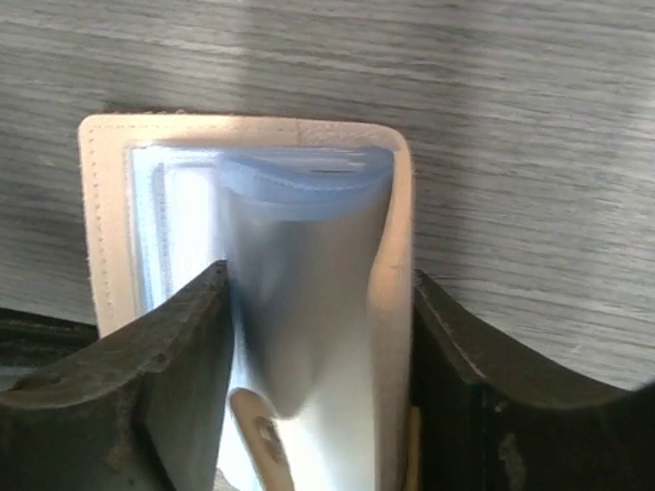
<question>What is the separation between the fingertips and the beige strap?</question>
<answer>3.6 cm</answer>
